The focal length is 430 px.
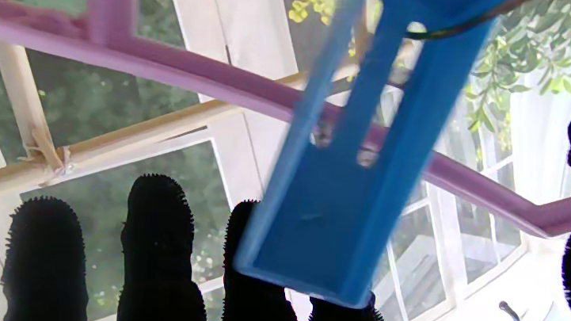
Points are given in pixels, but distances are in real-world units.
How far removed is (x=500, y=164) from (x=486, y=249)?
14.4 centimetres

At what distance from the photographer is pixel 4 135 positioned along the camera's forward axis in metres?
0.454

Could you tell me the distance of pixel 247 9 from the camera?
1.729 feet

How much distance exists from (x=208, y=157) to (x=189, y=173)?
0.101 feet

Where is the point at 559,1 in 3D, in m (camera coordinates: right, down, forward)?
(0.425, -0.243, 0.719)

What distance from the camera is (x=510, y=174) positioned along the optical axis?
75.5cm

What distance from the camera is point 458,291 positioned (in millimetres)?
710

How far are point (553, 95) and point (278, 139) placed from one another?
1.701ft

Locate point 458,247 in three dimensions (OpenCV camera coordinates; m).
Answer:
(0.278, 0.141, 0.696)

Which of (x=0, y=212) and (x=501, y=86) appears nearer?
(x=0, y=212)

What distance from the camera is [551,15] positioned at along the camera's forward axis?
723mm

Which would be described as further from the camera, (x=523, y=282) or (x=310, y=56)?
(x=523, y=282)

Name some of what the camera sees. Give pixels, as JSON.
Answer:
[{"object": "peg", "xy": [365, 154]}]

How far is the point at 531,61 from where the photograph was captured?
740 mm

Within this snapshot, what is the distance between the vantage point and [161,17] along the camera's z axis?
0.487 m

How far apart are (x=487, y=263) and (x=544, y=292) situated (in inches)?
7.21

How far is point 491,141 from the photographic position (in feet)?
2.383

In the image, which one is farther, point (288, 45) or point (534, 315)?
point (534, 315)
